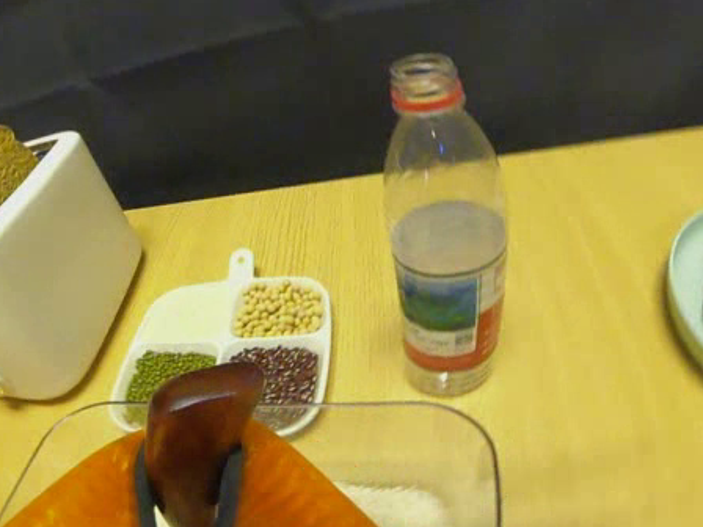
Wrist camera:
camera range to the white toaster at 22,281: 12.0in
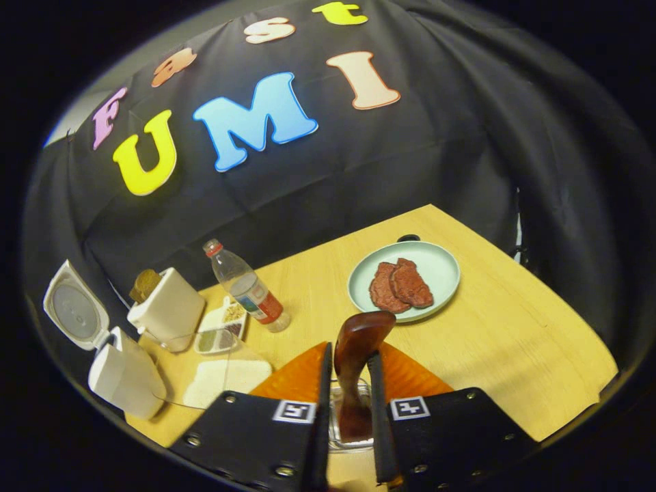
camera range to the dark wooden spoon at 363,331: 3.8in
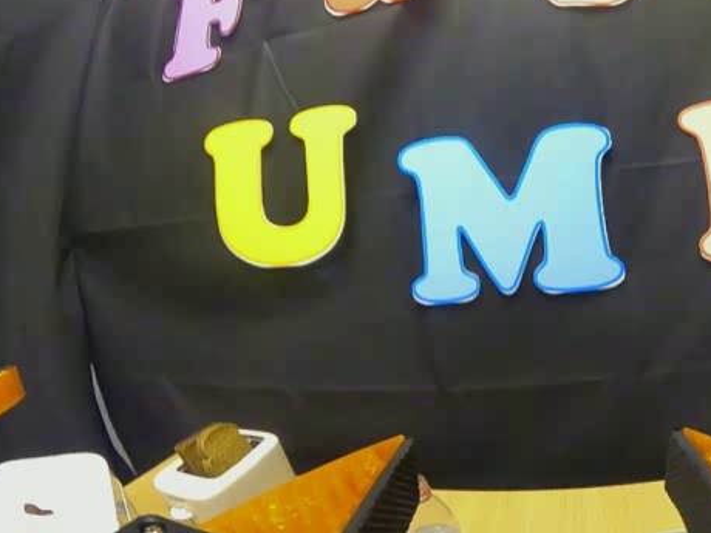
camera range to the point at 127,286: 41.2in
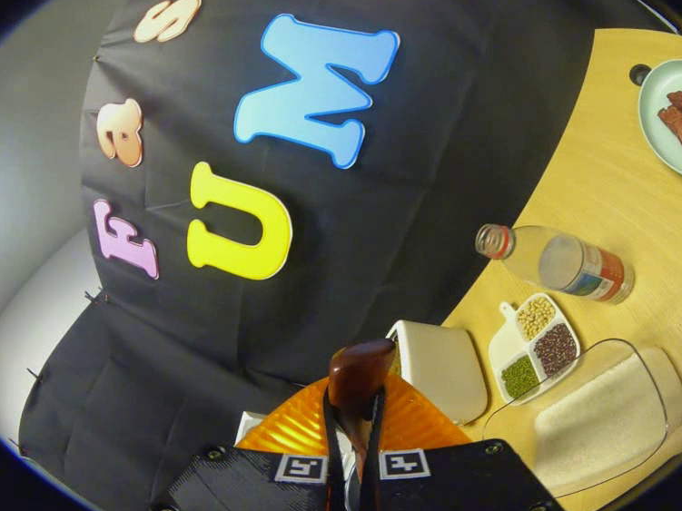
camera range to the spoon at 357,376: 4.1in
